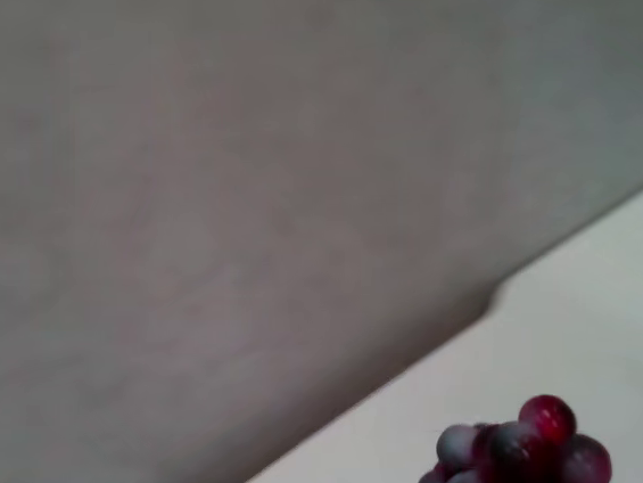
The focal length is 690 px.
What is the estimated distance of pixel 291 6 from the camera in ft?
1.315

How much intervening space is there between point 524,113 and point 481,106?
5.2 centimetres

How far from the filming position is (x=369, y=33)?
0.449 meters

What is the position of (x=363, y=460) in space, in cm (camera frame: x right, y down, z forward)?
(3.4, 17.8, 56.8)

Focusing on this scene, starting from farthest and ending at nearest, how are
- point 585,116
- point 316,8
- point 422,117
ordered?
point 585,116, point 422,117, point 316,8

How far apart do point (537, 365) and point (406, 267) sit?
140 millimetres

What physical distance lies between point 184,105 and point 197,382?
240 mm

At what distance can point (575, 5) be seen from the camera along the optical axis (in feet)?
1.739

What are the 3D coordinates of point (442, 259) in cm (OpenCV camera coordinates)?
(10.7, 1.6, 61.3)

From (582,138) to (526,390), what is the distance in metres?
0.232

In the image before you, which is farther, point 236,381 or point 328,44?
point 236,381

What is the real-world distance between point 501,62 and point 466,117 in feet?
0.158

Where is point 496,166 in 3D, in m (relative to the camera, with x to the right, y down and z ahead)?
(0.148, -0.063, 0.587)

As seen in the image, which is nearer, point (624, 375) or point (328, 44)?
point (328, 44)

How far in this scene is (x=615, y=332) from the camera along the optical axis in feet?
1.989

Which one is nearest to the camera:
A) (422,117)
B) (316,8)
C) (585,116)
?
(316,8)

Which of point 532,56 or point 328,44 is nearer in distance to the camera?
point 328,44

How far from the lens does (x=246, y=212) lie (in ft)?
1.551

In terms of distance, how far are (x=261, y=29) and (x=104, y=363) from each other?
25.8cm

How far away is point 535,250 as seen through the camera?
68.4 centimetres

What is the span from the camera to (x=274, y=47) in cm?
41.1

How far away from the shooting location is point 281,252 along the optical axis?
508mm

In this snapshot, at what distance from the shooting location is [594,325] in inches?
24.29
